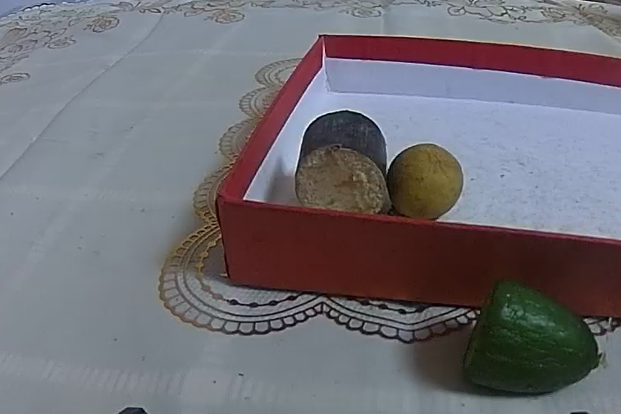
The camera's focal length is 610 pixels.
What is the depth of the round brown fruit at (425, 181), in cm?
23.0
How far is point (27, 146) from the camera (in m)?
0.304
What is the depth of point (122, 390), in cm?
16.5
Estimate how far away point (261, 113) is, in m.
0.327
